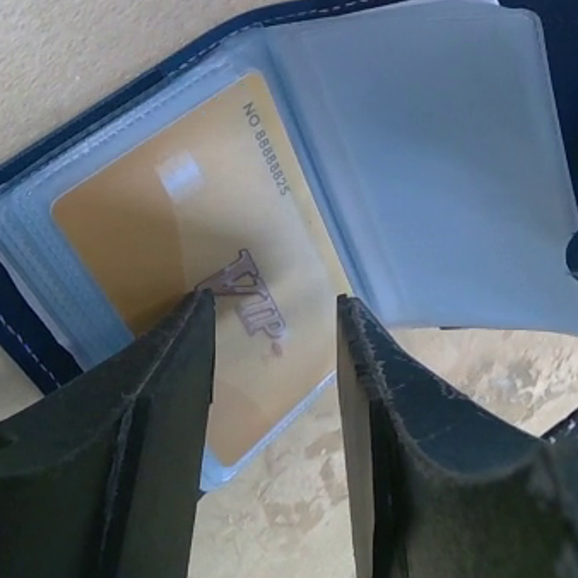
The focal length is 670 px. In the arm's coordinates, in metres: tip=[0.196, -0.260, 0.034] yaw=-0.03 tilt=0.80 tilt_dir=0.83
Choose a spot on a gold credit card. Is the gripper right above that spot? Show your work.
Gold credit card: pixel (207, 206)
Spot straight below the gripper: (237, 286)
Gap right in the picture ~ -0.008 m
Gap up in the picture ~ 0.022 m
Picture right, in the arm's axes = (cos(yaw), sin(yaw)) = (cos(-0.03), sin(-0.03)) = (1.000, -0.030)
Picture up, in the arm's axes = (-sin(yaw), cos(yaw)) = (0.030, 1.000)
Move = gap right * picture right + gap up * picture up = -0.008 * (1.000, -0.030) + 0.022 * (0.030, 1.000) = (-0.007, 0.022) m
New position = tip + move = (0.196, -0.260) + (-0.007, 0.022) = (0.189, -0.238) m
Distance to move = sqrt((-0.007)**2 + 0.022**2) = 0.023 m
Lined up (within 0.02 m)? 0.023 >= 0.02, so no
